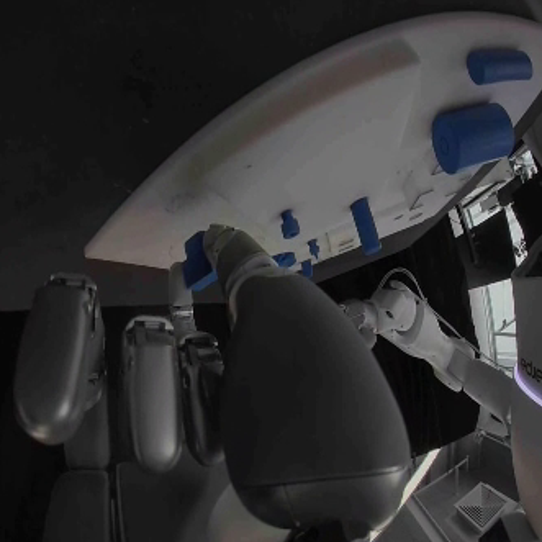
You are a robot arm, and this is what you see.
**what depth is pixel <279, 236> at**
Its depth is about 20.1 cm.

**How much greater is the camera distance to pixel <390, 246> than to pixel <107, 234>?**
47.5 cm.

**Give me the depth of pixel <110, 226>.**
About 11.8 cm.

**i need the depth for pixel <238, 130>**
Maybe 9.2 cm.

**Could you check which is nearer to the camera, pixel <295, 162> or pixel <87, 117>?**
Pixel <87, 117>.

